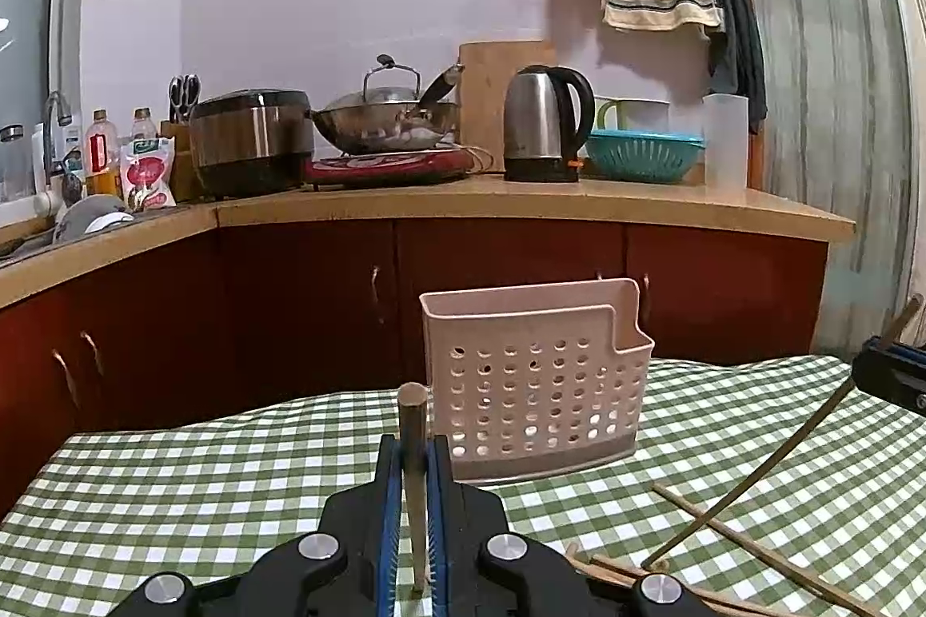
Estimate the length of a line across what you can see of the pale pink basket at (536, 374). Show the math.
Actual size ≈ 15.5 cm
Edges: (534, 285), (548, 475)
Size in the image = √((548 − 534)² + (475 − 285)²) = 191 px
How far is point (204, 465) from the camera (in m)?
0.411
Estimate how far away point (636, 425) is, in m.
0.388
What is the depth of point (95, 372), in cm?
59.3
